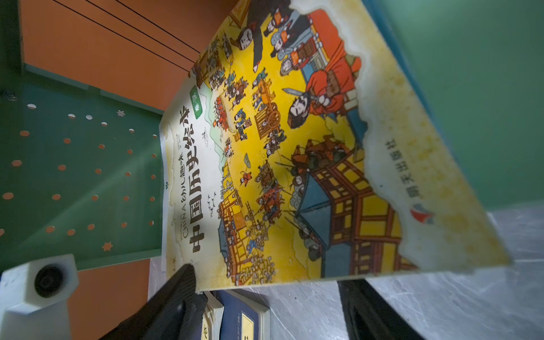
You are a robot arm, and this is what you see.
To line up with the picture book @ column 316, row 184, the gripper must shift right.
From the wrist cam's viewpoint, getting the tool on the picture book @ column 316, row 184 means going up.
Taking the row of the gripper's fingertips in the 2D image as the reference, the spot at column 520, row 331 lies below it.
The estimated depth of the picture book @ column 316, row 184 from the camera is 0.10 m.
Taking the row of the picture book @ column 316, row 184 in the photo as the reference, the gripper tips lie below it.
